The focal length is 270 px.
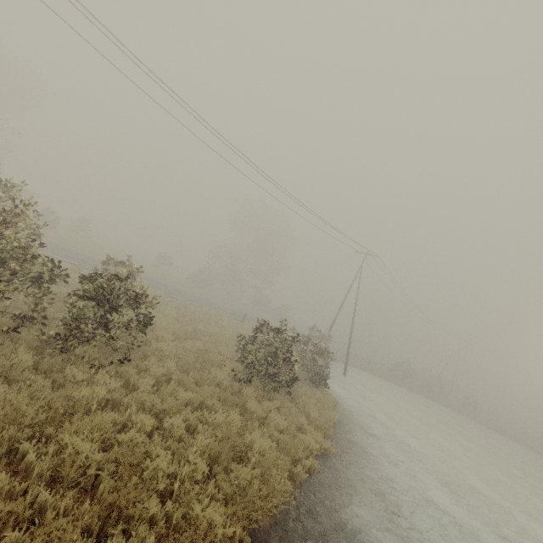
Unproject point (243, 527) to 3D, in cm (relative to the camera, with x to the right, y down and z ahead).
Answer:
(-47, 438, 465)

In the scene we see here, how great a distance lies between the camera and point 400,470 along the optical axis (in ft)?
33.2

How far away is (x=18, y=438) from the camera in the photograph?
4.02 meters

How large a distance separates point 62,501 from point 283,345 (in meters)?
7.26

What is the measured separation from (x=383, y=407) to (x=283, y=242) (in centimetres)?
3241

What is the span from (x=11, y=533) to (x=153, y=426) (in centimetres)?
296

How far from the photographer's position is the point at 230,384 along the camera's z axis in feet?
31.8

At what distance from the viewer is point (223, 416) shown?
6871 mm

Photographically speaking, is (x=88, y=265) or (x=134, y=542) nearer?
(x=134, y=542)

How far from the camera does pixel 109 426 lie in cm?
514

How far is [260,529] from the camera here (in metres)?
4.75

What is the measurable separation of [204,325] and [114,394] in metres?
10.6

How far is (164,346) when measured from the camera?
9453 mm

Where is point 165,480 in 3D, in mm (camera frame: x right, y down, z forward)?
(-1762, 3460, 4492)

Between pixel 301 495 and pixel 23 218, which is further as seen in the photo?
pixel 23 218

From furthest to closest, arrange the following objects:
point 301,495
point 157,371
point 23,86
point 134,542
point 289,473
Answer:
point 23,86 → point 157,371 → point 289,473 → point 301,495 → point 134,542

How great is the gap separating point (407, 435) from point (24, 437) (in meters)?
17.7

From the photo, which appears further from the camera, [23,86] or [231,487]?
[23,86]

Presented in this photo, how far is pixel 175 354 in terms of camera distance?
10750mm

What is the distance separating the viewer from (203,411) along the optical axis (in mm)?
7293

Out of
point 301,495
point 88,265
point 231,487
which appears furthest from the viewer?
point 88,265
